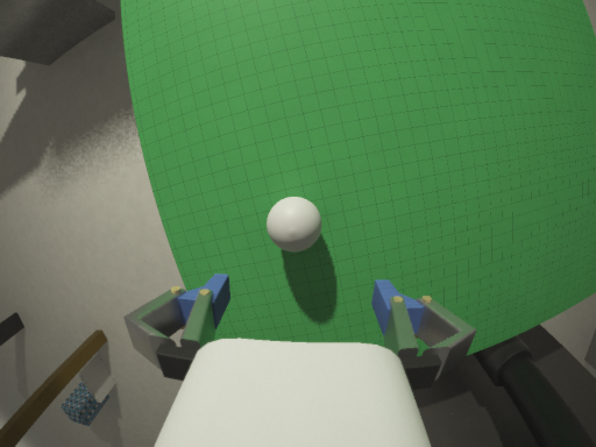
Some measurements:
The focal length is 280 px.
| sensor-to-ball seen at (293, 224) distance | 26.4 cm |
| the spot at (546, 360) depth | 46.1 cm |
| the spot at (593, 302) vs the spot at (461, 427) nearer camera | the spot at (461, 427) |
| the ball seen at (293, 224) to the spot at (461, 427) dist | 56.8 cm |
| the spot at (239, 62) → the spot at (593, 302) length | 284.4 cm |
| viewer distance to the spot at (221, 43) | 27.2 cm |
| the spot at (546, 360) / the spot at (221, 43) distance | 92.0 cm |
